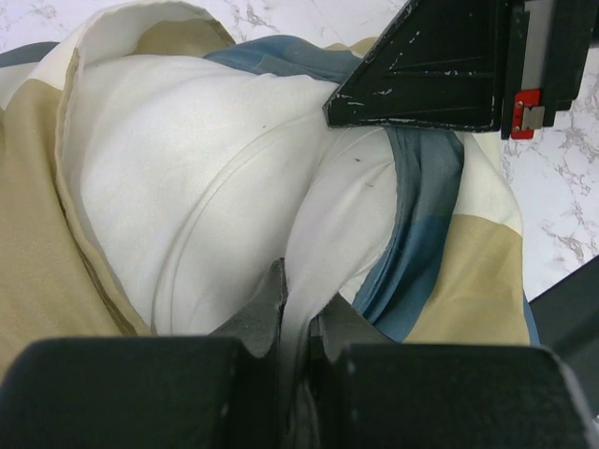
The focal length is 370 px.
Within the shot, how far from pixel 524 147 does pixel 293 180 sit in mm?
351

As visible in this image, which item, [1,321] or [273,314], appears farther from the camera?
[1,321]

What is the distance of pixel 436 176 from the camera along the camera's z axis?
16.0 cm

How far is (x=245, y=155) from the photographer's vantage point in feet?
0.477

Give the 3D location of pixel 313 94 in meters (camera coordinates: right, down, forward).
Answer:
(0.004, -0.061, 0.170)

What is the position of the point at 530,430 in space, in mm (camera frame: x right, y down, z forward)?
(19, 17, 30)

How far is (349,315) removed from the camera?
0.095 metres

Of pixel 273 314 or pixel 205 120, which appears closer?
pixel 273 314

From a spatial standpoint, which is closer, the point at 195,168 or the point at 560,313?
the point at 195,168

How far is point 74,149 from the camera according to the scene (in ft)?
0.495

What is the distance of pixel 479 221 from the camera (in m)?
0.153

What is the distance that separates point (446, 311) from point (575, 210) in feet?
1.068

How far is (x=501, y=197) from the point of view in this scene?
0.158 m

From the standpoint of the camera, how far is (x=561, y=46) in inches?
4.49

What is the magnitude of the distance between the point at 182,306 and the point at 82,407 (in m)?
0.106

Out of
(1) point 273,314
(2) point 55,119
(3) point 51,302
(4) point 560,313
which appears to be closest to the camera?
(1) point 273,314

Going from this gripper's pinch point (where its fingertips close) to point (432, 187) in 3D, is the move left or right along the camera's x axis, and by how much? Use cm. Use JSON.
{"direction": "right", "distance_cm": 5.7}

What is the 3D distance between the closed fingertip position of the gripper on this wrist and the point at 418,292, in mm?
50

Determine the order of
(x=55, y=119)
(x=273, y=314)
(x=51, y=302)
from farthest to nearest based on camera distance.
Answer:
(x=55, y=119), (x=51, y=302), (x=273, y=314)

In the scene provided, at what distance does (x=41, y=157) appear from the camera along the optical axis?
14.6 cm

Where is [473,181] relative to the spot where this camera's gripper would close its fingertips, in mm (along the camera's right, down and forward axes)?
(74, -37, 7)

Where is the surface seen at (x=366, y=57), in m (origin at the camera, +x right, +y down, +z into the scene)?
(0.027, -0.075, 0.162)

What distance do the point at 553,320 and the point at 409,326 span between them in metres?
0.294

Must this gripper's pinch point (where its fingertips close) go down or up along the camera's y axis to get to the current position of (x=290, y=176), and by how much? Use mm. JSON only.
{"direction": "up", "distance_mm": 39}

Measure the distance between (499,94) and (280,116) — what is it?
8.7 cm

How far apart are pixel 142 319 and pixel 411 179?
4.73 inches

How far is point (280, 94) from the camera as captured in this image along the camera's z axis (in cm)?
16.2
